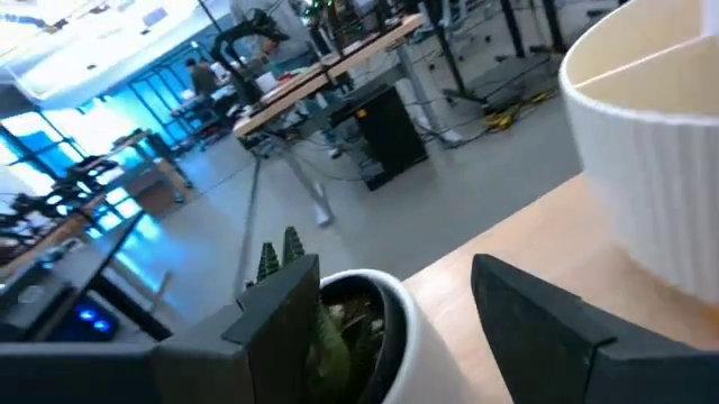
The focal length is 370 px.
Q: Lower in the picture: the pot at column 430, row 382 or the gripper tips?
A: The pot at column 430, row 382 is lower in the picture.
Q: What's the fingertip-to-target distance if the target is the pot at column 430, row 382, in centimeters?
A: Looks like 3.5 cm.
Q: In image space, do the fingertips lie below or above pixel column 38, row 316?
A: The fingertips appear above pixel column 38, row 316 in the camera image.
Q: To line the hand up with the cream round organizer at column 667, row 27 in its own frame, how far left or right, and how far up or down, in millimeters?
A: Shift 120 mm to the right and 75 mm up.
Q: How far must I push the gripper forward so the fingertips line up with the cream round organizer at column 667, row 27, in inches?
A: 3.0 in along the approach axis.
